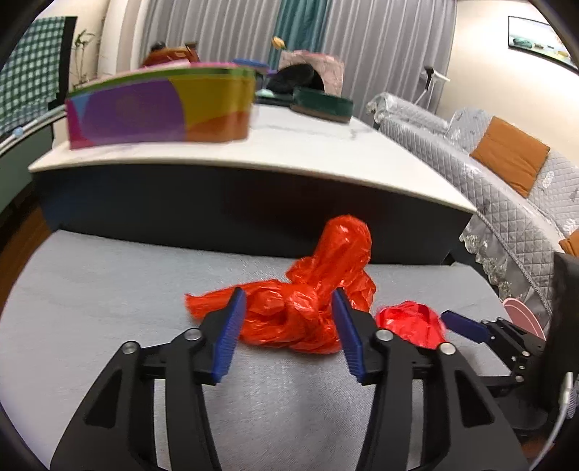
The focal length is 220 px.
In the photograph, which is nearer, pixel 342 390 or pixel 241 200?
pixel 342 390

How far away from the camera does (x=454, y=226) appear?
228 millimetres

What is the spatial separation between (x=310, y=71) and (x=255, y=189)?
49.3 cm

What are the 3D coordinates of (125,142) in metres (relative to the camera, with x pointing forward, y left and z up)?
(0.169, 0.170, 0.097)

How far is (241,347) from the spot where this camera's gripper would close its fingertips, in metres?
0.064

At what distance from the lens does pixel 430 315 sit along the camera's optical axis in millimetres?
160

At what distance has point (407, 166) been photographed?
0.876 feet

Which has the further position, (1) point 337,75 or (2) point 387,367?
(1) point 337,75

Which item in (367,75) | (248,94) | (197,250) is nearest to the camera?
(248,94)

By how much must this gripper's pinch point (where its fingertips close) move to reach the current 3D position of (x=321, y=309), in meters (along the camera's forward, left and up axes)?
(0.009, -0.021, -0.013)

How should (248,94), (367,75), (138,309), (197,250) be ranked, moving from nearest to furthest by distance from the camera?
(138,309) < (248,94) < (197,250) < (367,75)

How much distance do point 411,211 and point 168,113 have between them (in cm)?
25.7

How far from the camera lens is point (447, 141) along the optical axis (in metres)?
1.231

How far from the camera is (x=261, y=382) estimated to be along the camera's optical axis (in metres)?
0.132

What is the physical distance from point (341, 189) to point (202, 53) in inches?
79.74

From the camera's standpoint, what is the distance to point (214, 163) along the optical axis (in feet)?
0.534

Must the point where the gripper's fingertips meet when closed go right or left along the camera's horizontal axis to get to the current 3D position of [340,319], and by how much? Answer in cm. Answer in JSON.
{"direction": "right", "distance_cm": 2.5}

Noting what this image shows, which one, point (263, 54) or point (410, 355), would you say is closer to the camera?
point (410, 355)

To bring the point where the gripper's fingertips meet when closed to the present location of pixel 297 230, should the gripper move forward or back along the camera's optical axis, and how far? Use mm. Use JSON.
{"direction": "forward", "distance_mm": 79}

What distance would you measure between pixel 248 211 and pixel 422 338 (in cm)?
18.5

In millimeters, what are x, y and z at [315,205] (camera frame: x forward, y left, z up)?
(194, -22, 27)

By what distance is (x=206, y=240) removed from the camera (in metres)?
0.209

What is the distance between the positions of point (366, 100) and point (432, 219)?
2.021m

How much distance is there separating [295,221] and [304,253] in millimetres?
41

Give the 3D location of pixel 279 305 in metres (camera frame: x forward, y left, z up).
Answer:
(0.135, 0.007, -0.043)

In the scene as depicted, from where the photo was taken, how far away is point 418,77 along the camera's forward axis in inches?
59.23

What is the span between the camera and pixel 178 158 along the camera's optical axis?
0.517ft
